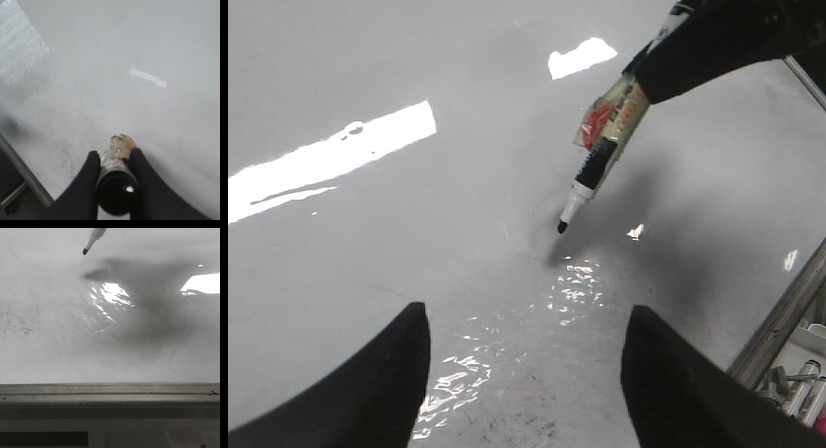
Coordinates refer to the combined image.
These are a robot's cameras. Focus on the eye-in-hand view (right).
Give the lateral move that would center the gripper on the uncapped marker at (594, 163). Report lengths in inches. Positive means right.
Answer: +1.5
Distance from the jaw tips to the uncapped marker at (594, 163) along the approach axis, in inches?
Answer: 5.4
